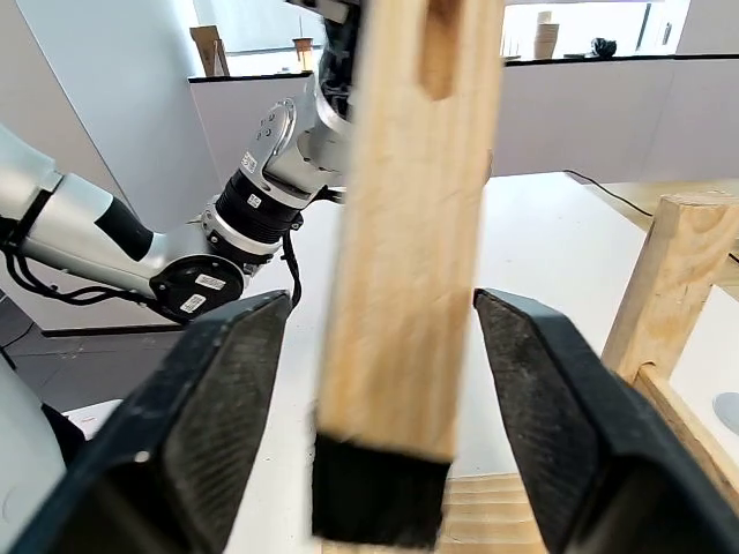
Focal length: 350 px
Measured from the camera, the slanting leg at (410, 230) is 4 inches away.
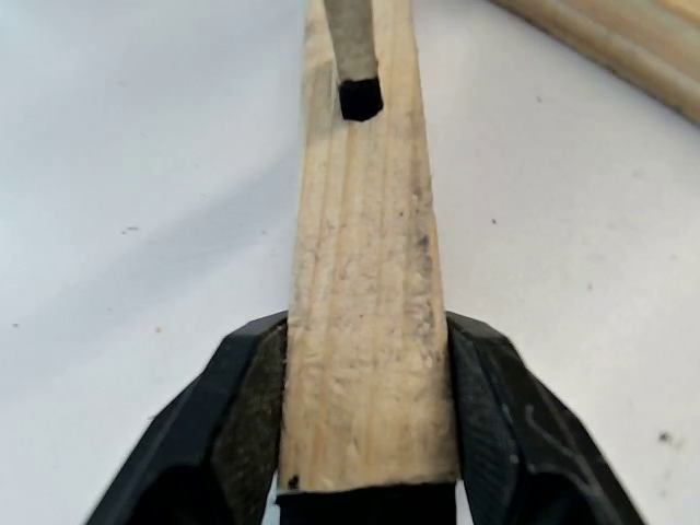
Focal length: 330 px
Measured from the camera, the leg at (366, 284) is 3 inches away.
